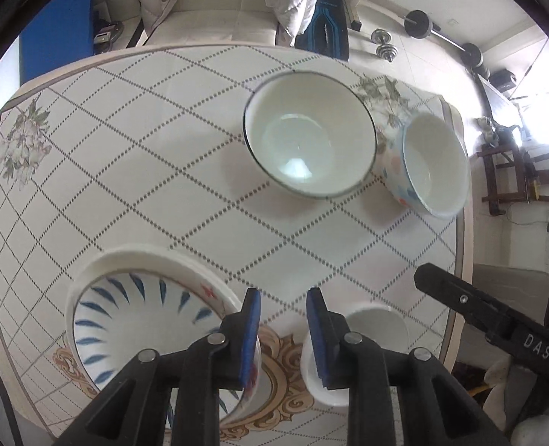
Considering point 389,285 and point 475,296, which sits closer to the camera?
point 475,296

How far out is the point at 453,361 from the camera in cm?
28.6

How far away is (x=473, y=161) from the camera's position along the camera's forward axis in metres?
0.294

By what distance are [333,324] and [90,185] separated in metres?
0.274

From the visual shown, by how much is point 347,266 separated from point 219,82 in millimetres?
257

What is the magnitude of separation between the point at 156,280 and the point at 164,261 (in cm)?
2.7

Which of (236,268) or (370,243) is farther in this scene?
(370,243)

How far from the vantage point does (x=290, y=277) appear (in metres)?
0.235

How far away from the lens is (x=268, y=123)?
9.18 inches

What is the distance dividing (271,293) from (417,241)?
202 mm

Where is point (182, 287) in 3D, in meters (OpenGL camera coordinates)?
(-0.085, -0.059, -0.194)

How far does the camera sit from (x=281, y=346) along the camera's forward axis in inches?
9.13

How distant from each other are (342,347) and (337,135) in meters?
0.231

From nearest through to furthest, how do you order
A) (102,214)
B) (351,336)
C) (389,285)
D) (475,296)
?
1. (351,336)
2. (475,296)
3. (102,214)
4. (389,285)

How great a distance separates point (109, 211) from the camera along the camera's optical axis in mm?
204

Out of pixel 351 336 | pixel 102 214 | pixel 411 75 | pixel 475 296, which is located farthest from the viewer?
pixel 411 75

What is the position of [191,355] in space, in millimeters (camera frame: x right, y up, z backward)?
(-29, -44, -65)

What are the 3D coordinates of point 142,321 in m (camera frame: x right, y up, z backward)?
(-0.132, -0.095, -0.187)

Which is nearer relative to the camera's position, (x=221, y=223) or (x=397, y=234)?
(x=221, y=223)

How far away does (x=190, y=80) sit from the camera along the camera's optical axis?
0.721ft

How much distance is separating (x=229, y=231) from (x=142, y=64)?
9.81 inches

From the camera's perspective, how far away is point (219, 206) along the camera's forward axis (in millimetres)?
224

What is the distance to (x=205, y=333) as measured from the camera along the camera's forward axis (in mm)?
199
